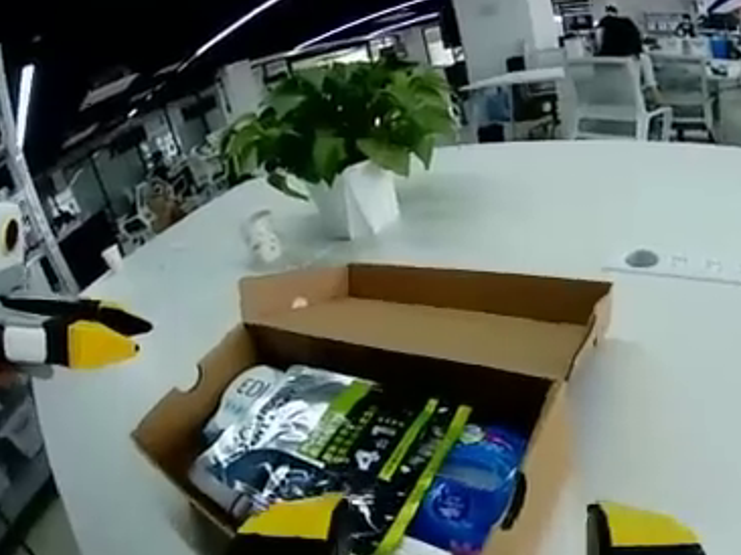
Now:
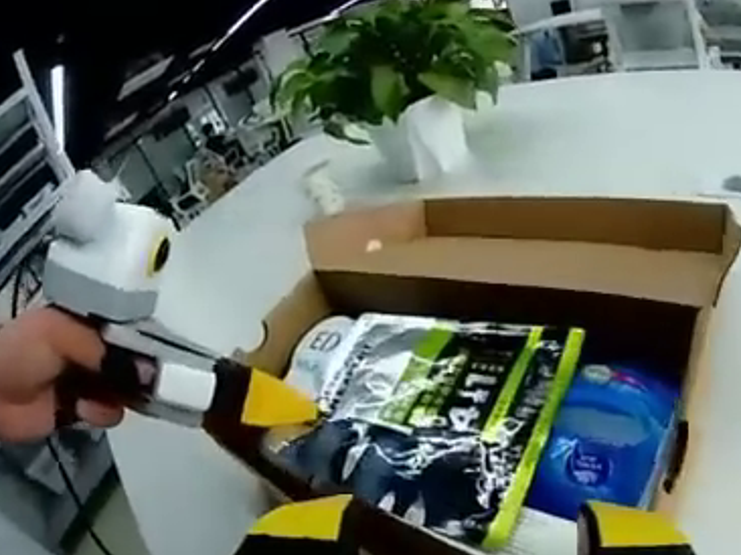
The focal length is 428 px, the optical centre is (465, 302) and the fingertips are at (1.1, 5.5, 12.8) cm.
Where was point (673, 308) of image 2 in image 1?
[533, 380]
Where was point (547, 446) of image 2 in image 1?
[429, 488]
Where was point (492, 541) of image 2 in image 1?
out of view
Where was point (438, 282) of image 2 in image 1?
[349, 345]
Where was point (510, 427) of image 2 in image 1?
[402, 471]
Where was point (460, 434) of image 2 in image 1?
[362, 472]
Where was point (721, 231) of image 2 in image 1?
[591, 311]
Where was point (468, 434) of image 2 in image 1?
[369, 473]
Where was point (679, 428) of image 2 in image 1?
[519, 480]
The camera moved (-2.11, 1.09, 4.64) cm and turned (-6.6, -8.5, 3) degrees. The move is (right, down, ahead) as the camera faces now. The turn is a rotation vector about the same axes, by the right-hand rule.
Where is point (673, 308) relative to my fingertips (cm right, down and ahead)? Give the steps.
In image 1: (533, 380)
Lens distortion: too large to triangulate
Depth by eye ≈ 18.1 cm
Right of the camera ≈ 9.6 cm
Down from the camera ≈ 0.3 cm
From the fingertips = (right, down, depth) − fingertips = (9.6, 0.3, 18.1) − (1.1, 5.5, 12.8) = (8.5, -5.2, 5.3) cm
Is that point where the fingertips would close? no
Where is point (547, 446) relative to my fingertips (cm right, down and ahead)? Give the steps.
In image 1: (429, 488)
Lens distortion: too large to triangulate
Depth by eye ≈ 17.6 cm
Right of the camera ≈ 3.6 cm
Down from the camera ≈ 6.3 cm
From the fingertips = (right, down, depth) − fingertips = (3.6, 6.3, 17.6) − (1.1, 5.5, 12.8) = (2.5, 0.8, 4.8) cm
Is that point where the fingertips would close? no
